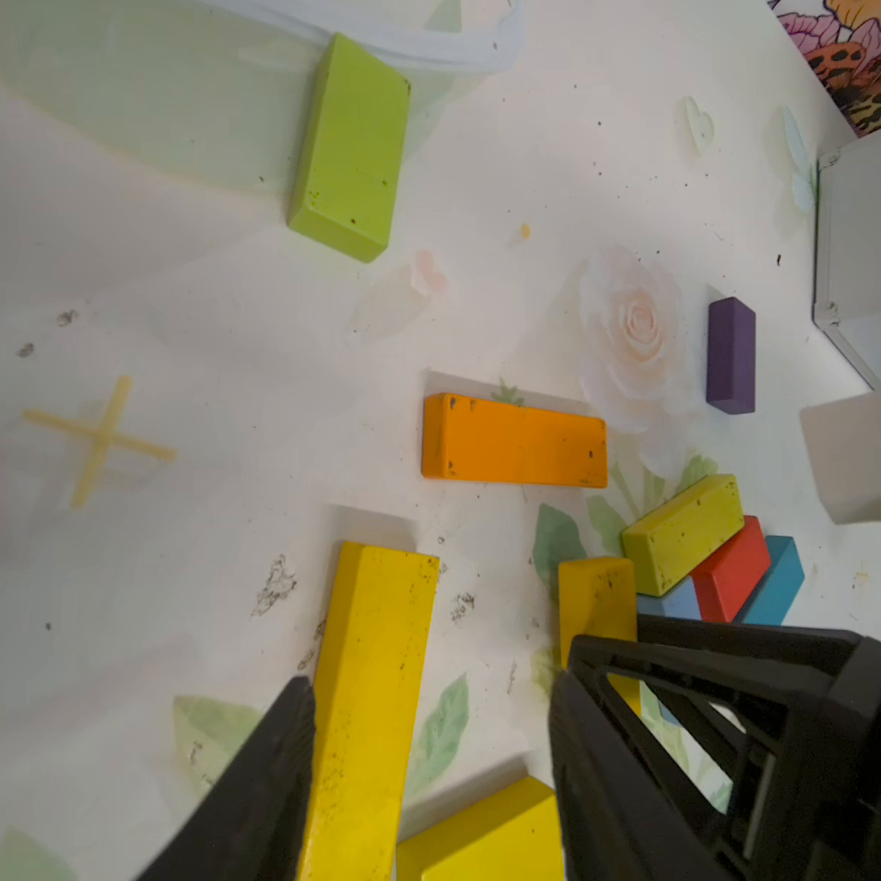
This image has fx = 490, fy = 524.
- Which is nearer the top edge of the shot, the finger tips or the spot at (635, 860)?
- The finger tips are closer to the top edge than the spot at (635, 860).
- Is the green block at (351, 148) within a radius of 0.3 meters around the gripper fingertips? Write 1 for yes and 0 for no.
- 1
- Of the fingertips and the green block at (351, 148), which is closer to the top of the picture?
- The green block at (351, 148) is nearer the top of the picture than the fingertips.
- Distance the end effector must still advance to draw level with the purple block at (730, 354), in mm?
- Estimated 213 millimeters.
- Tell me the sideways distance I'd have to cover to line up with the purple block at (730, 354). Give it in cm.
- About 17.2 centimeters right.
